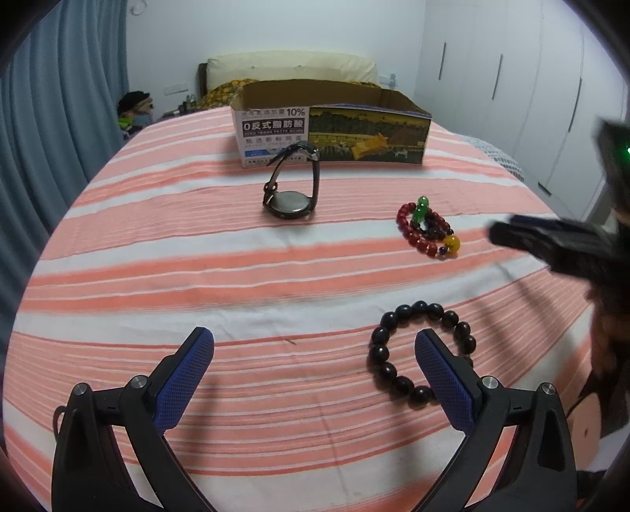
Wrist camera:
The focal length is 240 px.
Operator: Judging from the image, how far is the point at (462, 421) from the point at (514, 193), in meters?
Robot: Just about 0.390 meters.
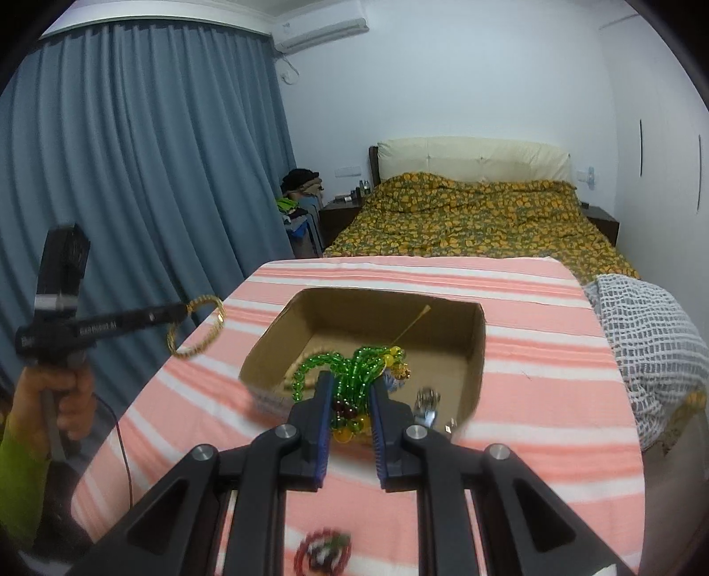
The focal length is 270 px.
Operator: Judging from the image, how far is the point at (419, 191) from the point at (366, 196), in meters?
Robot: Just about 0.575 meters.
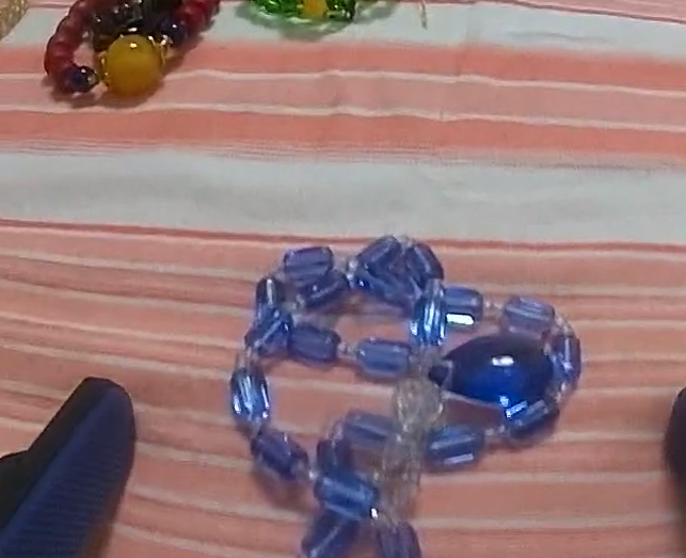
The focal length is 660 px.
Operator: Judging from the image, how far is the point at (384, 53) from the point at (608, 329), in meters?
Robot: Just about 0.099 meters.
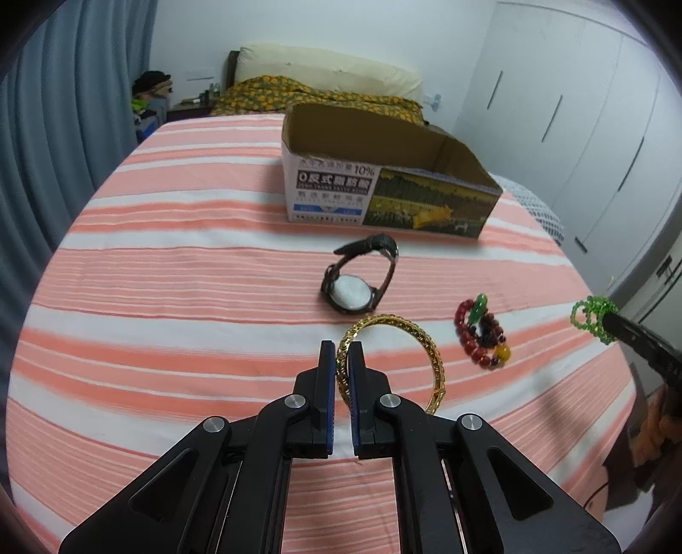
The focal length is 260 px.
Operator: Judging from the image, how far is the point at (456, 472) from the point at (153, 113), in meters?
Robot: Just about 2.124 meters.
